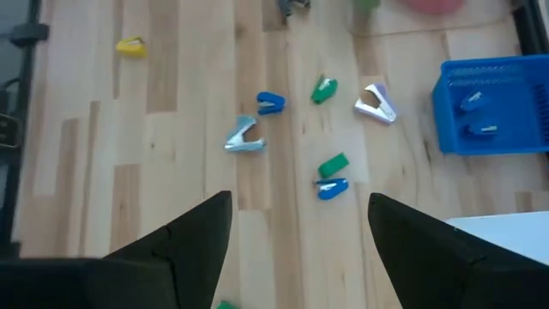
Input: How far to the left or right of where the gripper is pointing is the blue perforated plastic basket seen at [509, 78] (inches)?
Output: right 11.6
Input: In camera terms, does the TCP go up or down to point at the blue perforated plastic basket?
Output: up
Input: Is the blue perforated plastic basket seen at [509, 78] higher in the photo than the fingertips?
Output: yes
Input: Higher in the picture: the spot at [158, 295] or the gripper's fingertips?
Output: the gripper's fingertips
